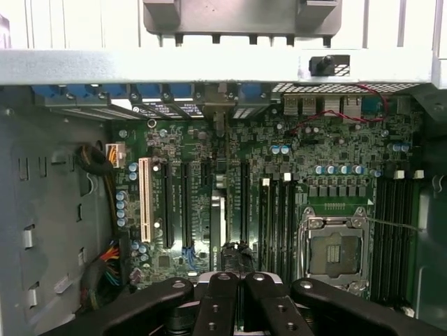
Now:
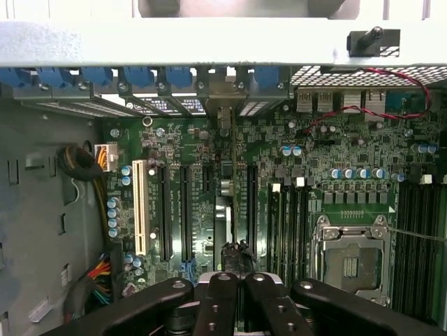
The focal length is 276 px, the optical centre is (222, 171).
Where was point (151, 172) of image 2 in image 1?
[155, 168]
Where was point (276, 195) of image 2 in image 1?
[265, 189]
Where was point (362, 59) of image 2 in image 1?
[321, 78]
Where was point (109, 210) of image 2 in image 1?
[117, 202]
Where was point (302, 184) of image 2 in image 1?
[289, 179]
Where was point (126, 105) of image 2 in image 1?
[133, 109]
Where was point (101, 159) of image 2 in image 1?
[111, 156]
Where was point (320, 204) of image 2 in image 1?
[306, 197]
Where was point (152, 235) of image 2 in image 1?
[156, 224]
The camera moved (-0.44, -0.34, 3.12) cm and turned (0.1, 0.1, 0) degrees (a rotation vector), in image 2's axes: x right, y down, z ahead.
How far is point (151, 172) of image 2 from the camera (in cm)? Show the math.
Match in image 1: (155, 168)
Lens distortion: small
Without the rotation = (155, 168) rotated by (-0.1, -0.1, 0) degrees = (154, 168)
Parallax in y = 168 − 172 = -4 px, too small to triangulate
Estimated depth ≈ 24.4 cm
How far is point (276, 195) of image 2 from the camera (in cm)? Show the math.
Match in image 1: (265, 189)
Lens distortion: small
Without the rotation = (265, 189) rotated by (-0.1, -0.1, 0) degrees = (265, 189)
Parallax in x = 265 − 276 = -11 px
Pixels from centre = 265 − 222 = 43 px
Depth = (focal length × move right − pixels from centre × move ahead) ÷ parallax = (276 × (-0.44) − 43 × 3.12) ÷ (-11) = (-121.44 − 134.16) ÷ (-11) = -255.6 ÷ (-11) = 23.2 cm
